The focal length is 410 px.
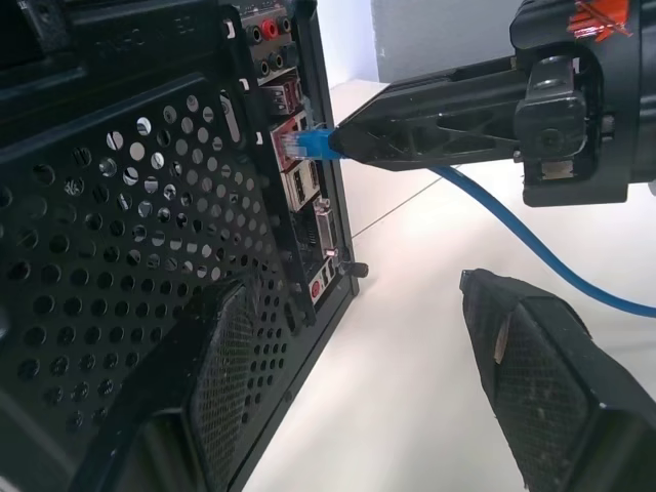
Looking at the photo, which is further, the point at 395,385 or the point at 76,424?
the point at 395,385

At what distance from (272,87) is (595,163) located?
127 mm

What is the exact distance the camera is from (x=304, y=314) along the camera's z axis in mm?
224

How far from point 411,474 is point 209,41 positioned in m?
0.192

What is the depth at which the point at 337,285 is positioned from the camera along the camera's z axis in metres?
0.263

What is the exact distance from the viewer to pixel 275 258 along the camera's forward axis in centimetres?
19.6

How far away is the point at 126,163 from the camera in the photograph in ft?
0.383

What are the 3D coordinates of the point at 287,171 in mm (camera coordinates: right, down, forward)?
(-20, -37, 193)

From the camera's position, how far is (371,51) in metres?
0.774

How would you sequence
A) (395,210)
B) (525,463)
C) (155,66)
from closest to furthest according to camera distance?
1. (525,463)
2. (155,66)
3. (395,210)

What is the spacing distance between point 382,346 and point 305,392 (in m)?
0.053

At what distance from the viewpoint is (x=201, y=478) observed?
0.064 metres

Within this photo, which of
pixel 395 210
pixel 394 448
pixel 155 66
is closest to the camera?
pixel 155 66

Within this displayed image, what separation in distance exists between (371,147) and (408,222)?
0.199 m

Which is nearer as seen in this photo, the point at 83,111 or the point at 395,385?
the point at 83,111

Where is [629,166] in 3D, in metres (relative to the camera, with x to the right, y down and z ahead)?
(0.083, -0.023, 0.111)

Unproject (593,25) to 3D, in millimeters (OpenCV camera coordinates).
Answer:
(66, -56, 99)

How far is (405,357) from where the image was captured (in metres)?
0.234

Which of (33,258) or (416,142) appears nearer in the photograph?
(33,258)

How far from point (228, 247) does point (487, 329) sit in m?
0.107

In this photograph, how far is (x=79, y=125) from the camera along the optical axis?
0.341ft

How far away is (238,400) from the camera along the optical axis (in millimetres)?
87

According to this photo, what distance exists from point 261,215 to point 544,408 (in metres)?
0.138
